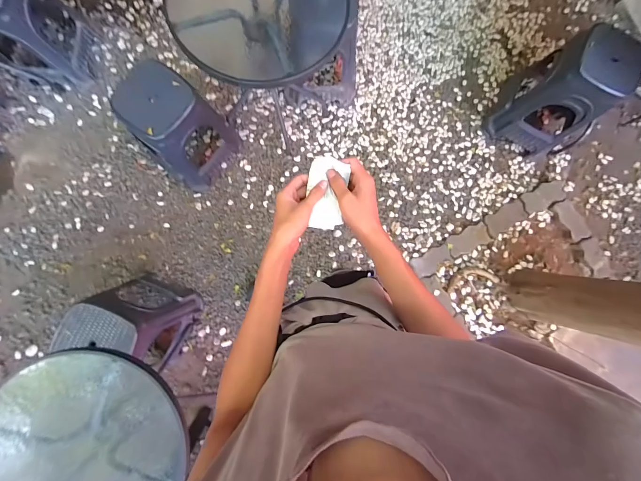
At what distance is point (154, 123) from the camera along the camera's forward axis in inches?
45.27

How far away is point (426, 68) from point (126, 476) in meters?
2.240

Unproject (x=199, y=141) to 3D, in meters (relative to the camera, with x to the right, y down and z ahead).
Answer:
(-0.666, -0.546, 1.644)

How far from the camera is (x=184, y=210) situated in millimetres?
1583

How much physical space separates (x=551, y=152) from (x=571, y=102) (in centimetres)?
48.4

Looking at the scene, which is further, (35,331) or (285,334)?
(35,331)

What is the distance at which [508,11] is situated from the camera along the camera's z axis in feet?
5.976

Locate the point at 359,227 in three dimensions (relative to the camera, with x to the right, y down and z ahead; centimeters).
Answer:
(6.0, -2.1, 46.3)

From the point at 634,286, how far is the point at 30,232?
271.1 centimetres

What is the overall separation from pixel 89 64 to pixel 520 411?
88.40 inches

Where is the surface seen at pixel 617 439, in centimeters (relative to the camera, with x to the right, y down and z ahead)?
(16.9, 11.3, 16.9)

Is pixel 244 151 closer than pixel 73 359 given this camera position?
No

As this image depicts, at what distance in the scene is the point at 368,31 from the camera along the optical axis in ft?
5.734

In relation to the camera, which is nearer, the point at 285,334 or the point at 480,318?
the point at 285,334

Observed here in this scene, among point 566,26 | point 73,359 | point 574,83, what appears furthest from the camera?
point 566,26

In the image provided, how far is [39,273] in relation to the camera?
1.561 metres

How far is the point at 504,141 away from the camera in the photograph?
167.8cm

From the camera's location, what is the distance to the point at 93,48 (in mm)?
1630

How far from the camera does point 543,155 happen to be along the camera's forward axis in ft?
5.574

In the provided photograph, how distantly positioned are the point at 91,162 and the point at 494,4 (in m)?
2.551

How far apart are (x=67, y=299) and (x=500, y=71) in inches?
108.75

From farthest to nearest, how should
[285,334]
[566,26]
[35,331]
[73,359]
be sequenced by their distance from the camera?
[566,26] > [35,331] > [73,359] > [285,334]

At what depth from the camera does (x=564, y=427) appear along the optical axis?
0.186m
